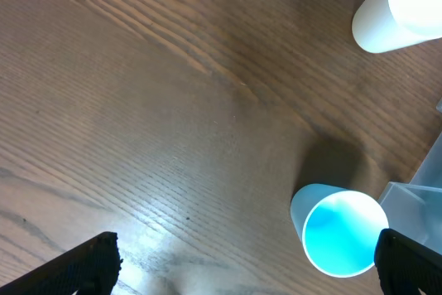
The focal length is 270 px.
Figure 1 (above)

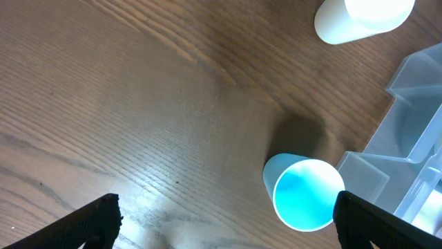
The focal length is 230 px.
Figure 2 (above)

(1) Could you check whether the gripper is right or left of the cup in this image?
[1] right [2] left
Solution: [2] left
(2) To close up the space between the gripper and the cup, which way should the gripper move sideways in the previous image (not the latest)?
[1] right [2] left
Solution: [1] right
